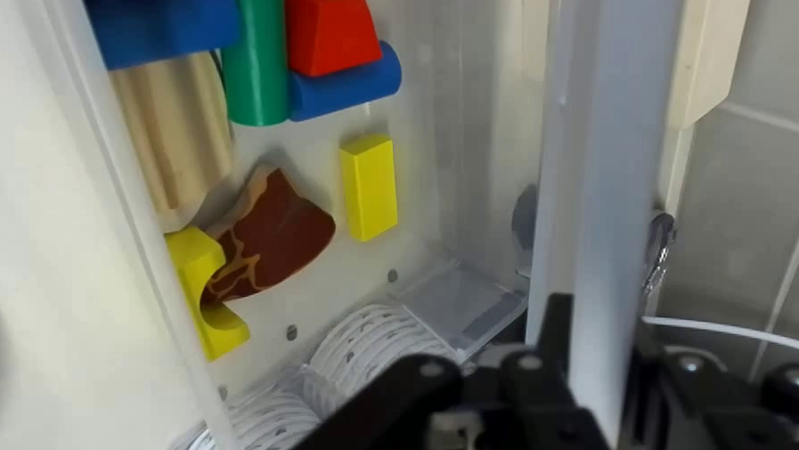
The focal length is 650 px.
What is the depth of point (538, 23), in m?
0.457
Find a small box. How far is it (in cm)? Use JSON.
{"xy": [368, 153], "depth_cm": 37.4}
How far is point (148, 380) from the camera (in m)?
0.354
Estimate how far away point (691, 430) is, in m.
0.118
